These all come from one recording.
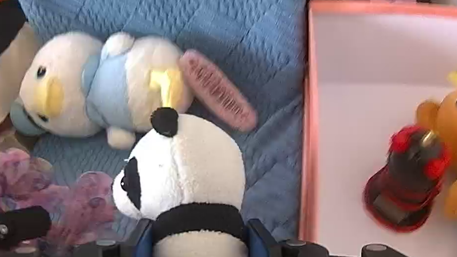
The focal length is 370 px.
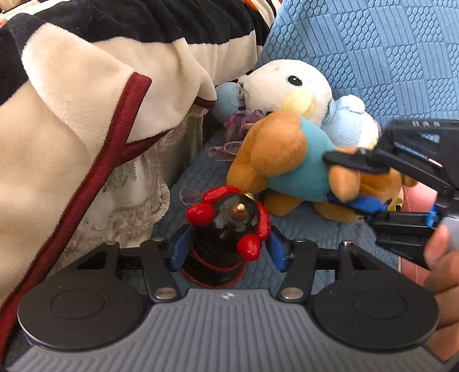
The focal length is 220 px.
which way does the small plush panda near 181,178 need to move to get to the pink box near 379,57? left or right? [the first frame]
Right.

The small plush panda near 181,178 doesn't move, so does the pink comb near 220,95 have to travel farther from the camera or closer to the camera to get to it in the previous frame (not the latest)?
Closer.

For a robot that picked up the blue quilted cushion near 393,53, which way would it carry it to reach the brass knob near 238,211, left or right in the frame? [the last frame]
Left.

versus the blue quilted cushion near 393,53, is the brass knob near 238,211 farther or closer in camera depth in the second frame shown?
Closer.

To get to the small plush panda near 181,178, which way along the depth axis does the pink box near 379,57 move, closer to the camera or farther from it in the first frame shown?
Closer.

